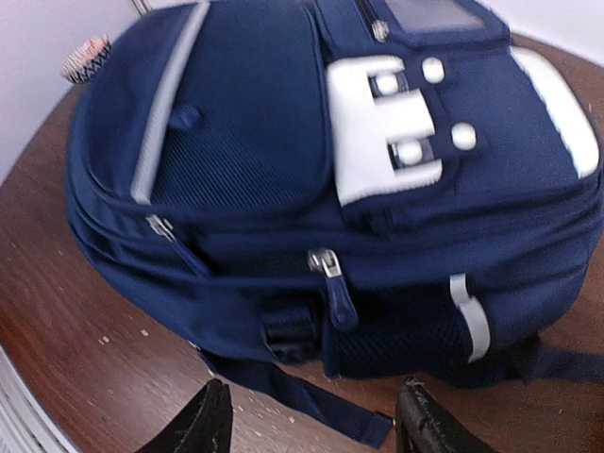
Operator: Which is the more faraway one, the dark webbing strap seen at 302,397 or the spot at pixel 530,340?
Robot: dark webbing strap seen at 302,397
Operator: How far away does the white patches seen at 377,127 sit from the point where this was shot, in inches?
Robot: 7.4
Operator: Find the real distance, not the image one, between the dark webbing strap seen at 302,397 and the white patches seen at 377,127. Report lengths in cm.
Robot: 19.2
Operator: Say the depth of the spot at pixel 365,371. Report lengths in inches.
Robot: 5.8
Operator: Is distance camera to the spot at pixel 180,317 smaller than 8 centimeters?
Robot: no
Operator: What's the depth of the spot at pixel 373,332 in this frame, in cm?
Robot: 15.2
